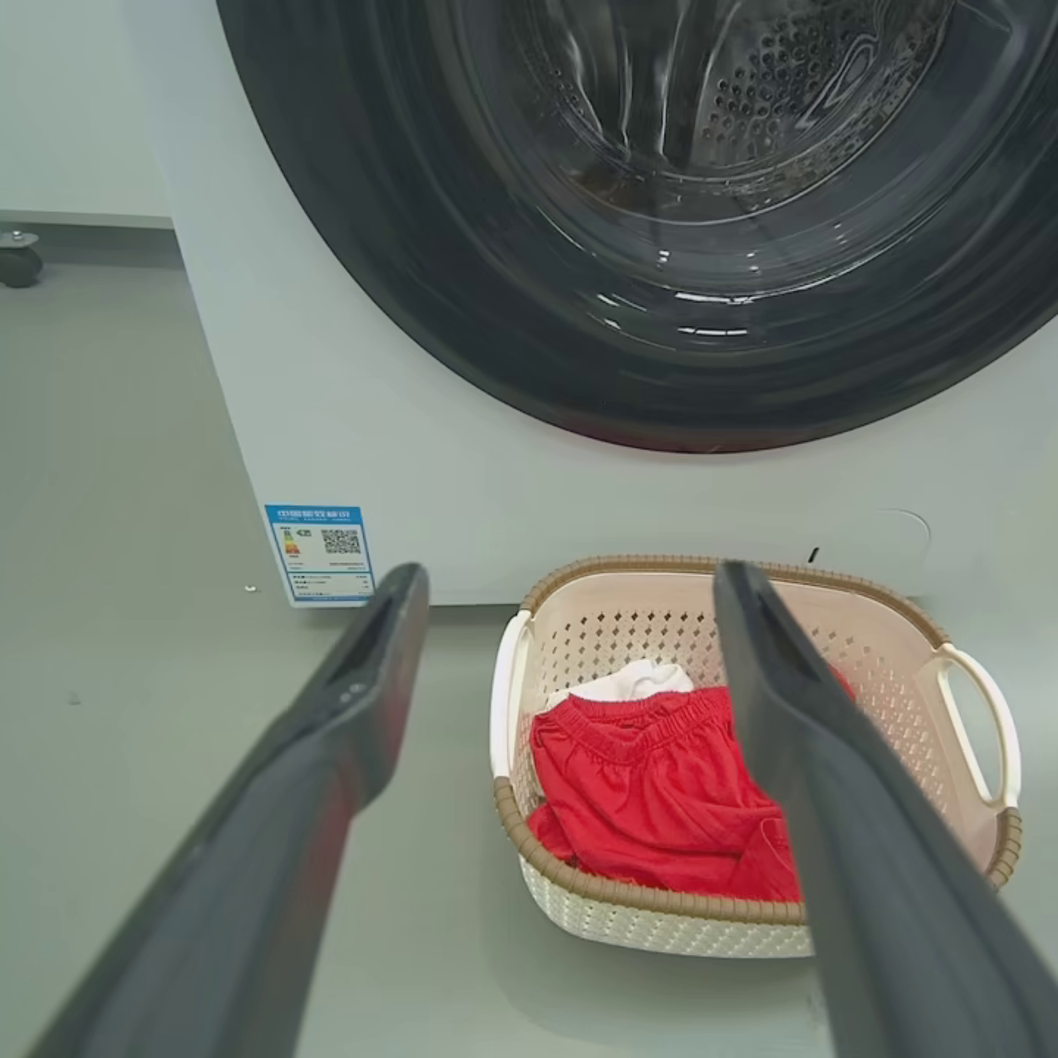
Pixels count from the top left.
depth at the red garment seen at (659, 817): 46.4 cm
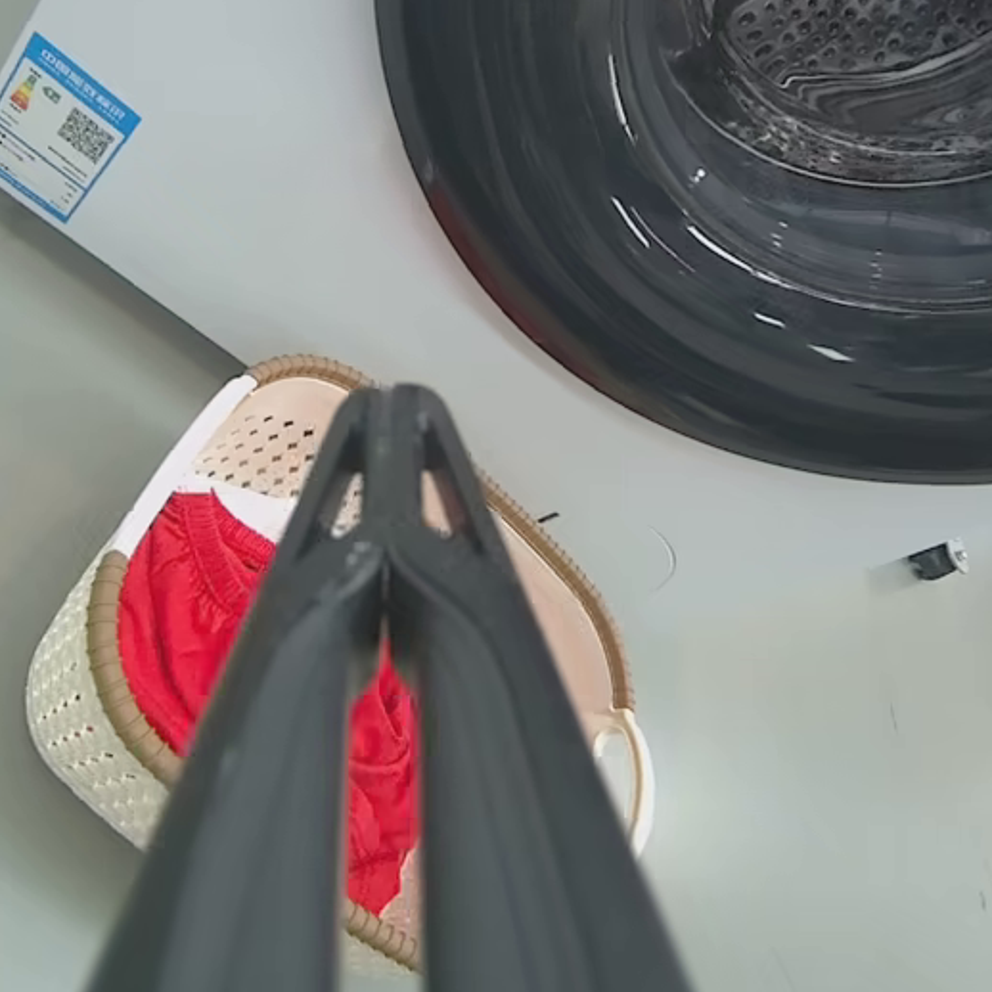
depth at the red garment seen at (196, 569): 48.4 cm
